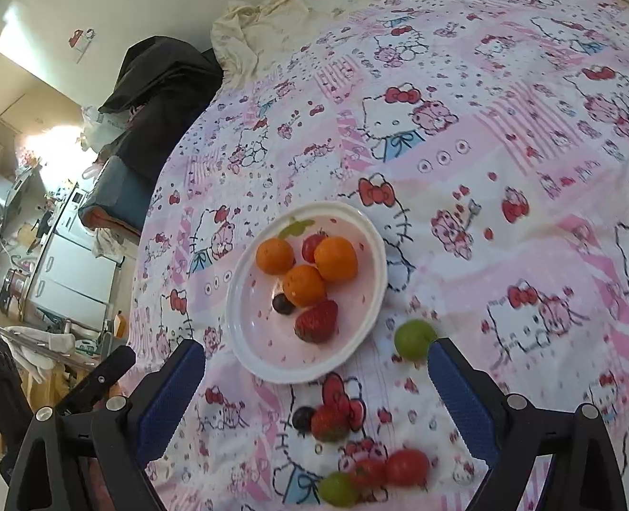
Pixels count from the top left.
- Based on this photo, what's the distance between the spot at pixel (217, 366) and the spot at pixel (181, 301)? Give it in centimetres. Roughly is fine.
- approx. 13 centimetres
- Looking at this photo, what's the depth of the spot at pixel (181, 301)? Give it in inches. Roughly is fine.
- approx. 16 inches
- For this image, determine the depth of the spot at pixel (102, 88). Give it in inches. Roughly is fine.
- approx. 45 inches
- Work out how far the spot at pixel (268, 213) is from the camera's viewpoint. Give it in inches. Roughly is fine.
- approx. 15 inches
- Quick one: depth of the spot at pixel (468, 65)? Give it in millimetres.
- approx. 279 millimetres
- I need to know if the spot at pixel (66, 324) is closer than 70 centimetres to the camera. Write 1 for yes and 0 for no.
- 0
